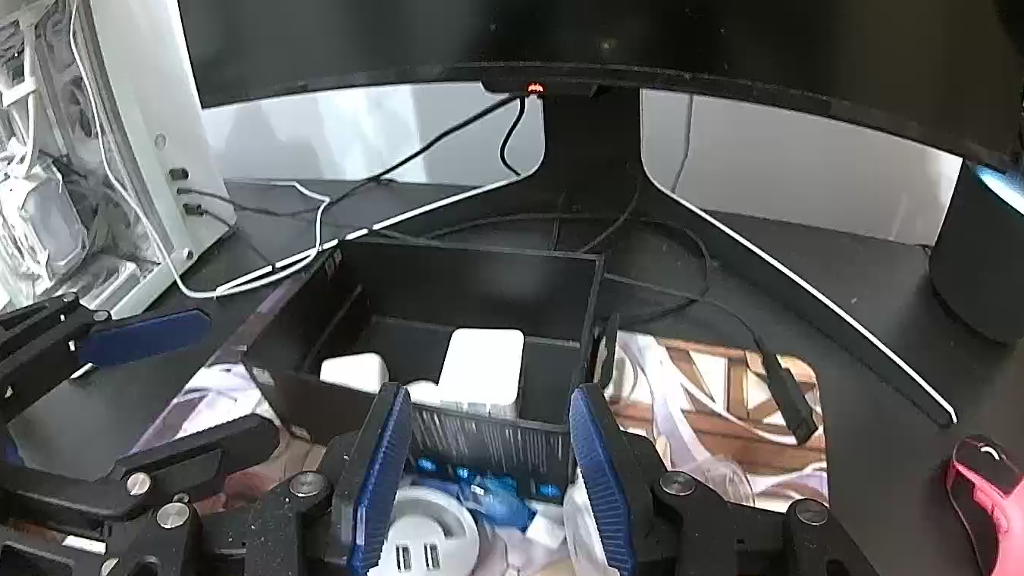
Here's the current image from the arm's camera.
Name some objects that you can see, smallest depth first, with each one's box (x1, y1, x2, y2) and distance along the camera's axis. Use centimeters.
1. blue plastic object: [77, 308, 210, 368], 13.9 cm
2. blue plastic object: [459, 476, 536, 531], 20.4 cm
3. white power adapter: [437, 327, 525, 419], 26.2 cm
4. white power adapter: [319, 352, 389, 393], 26.6 cm
5. black open box: [244, 238, 603, 502], 32.7 cm

